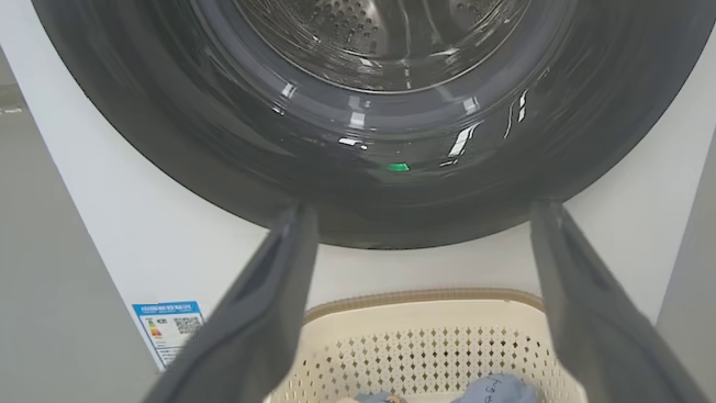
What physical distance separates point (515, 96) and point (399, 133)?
0.11 meters

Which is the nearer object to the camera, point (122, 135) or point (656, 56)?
point (656, 56)

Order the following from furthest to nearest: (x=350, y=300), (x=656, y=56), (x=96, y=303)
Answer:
(x=96, y=303)
(x=350, y=300)
(x=656, y=56)

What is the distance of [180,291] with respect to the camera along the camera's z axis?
0.58m

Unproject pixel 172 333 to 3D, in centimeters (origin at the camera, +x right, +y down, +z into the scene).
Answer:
(-18.9, 13.5, 62.0)

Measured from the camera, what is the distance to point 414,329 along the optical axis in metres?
0.58

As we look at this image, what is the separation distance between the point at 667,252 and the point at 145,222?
0.51m

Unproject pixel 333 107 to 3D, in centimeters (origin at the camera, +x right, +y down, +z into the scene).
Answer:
(-2.2, -8.3, 48.0)

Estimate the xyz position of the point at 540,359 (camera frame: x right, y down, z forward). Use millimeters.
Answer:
(185, 160, 554)

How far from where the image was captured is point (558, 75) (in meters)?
0.41

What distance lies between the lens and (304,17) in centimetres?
45.3

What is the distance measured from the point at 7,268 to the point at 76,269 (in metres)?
0.11

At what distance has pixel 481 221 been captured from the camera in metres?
0.47

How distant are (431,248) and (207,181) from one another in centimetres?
21.9

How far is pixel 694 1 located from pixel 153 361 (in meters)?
0.67

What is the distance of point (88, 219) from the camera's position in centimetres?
52.8

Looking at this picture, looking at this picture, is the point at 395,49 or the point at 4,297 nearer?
the point at 395,49

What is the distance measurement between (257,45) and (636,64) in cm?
30.1

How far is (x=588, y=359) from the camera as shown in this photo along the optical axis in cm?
8.3

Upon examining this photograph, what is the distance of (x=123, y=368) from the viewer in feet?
2.29

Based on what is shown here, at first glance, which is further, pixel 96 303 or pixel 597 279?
pixel 96 303

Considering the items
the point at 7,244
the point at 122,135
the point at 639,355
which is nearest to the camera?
the point at 639,355

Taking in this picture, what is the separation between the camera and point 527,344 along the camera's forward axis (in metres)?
0.56
